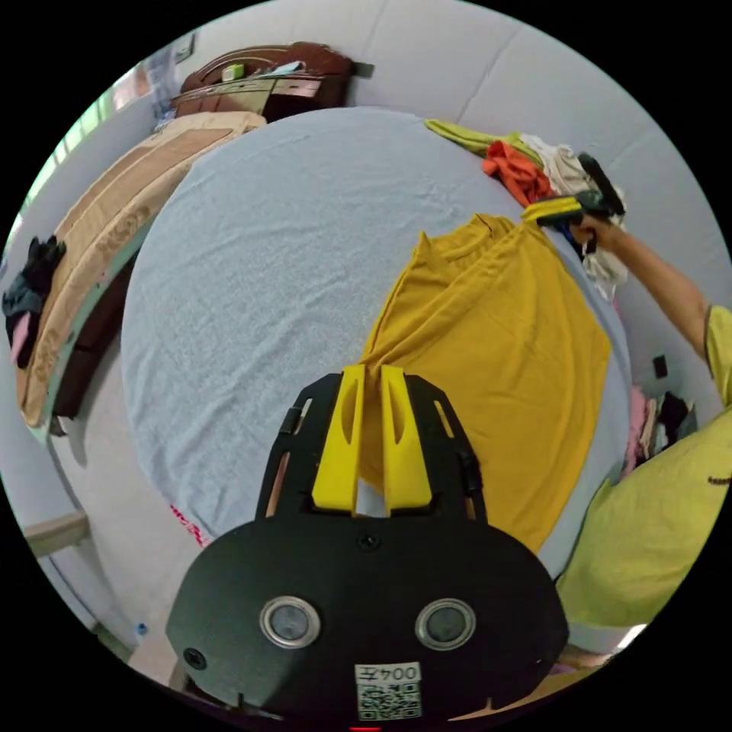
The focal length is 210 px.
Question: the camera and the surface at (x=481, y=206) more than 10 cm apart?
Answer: Yes.

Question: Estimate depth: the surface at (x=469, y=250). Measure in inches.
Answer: ~10.5 in.

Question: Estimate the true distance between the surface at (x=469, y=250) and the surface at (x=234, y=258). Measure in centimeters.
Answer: ~31.3 cm.

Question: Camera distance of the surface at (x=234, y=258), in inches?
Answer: ~7.9 in.

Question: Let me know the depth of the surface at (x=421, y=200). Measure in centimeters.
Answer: ~28.5 cm.

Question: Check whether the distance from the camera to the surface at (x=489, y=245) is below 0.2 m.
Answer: No.

